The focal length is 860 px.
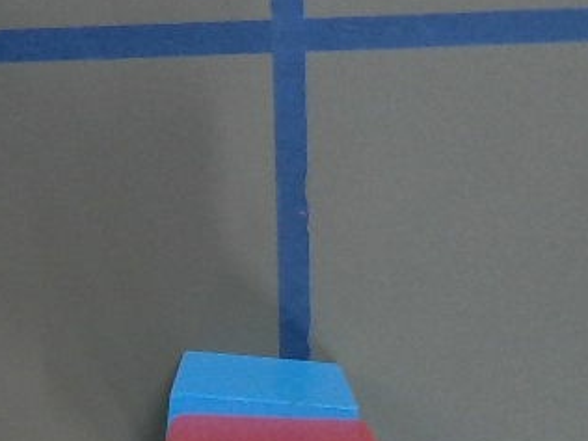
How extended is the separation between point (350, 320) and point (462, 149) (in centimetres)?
6.2

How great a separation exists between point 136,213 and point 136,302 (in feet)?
0.091

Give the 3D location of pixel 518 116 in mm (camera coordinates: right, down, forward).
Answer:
(67, -31, 268)

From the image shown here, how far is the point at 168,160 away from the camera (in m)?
0.262

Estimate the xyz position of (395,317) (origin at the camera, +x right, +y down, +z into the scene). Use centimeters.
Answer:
(3.1, 3.0, 27.0)

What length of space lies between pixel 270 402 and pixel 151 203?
76mm

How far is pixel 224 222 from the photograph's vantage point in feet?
0.869

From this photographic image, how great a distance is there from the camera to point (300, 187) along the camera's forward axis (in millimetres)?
266

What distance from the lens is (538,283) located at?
27.2 cm

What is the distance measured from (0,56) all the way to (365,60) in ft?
0.363

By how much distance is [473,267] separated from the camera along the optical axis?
0.271m

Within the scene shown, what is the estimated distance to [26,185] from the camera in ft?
0.853

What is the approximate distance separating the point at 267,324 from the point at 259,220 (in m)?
0.033

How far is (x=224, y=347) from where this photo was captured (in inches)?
10.53

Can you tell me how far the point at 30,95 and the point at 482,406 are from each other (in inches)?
6.67

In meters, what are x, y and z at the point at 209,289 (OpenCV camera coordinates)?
(-0.026, 0.021, 0.266)

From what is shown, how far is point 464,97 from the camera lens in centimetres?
26.7

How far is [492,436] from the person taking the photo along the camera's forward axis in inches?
10.82
